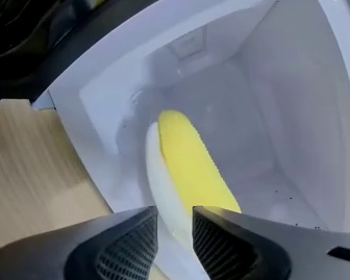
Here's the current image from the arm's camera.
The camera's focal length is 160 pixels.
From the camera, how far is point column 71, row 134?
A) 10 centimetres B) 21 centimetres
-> A
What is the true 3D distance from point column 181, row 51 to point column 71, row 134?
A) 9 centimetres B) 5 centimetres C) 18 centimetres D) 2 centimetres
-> C
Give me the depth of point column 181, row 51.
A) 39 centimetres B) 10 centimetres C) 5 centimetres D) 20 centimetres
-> D
